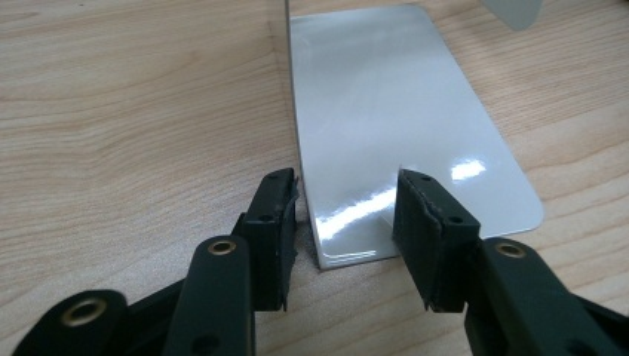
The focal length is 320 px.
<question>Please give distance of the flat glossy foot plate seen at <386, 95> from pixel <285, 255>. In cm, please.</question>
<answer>9.6cm</answer>
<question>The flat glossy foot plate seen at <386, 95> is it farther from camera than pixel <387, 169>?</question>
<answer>Yes</answer>
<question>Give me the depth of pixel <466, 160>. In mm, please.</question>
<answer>128mm</answer>
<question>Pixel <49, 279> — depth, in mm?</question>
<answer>100mm</answer>
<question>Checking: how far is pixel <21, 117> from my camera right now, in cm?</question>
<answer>13.3cm</answer>
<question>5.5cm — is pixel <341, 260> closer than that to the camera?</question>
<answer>No</answer>
